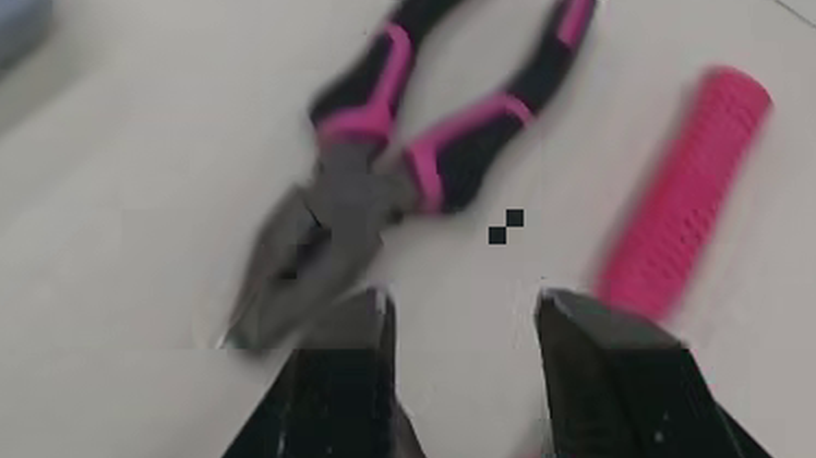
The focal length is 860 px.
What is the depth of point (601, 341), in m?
0.079
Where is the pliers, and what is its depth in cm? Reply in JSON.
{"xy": [321, 234], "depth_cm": 19.5}
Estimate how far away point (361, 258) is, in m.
0.195
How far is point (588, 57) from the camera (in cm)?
25.9
